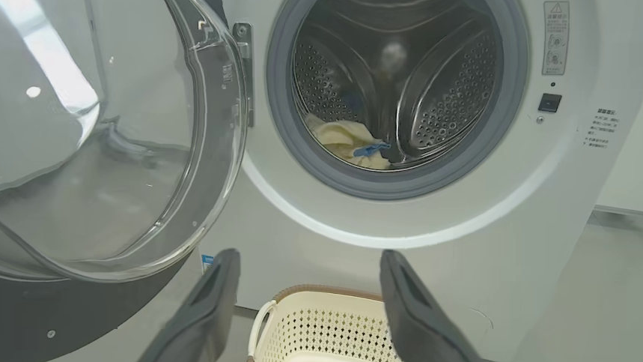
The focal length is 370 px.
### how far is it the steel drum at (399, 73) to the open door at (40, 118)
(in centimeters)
~58.0 cm

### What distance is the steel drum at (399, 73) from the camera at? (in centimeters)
~69.3 cm

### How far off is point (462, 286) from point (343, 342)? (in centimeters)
~22.3 cm

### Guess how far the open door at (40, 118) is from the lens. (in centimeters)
~25.2 cm

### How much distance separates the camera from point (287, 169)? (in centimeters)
~55.9 cm

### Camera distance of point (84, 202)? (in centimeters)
~29.7 cm

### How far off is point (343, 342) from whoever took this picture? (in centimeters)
~61.6 cm

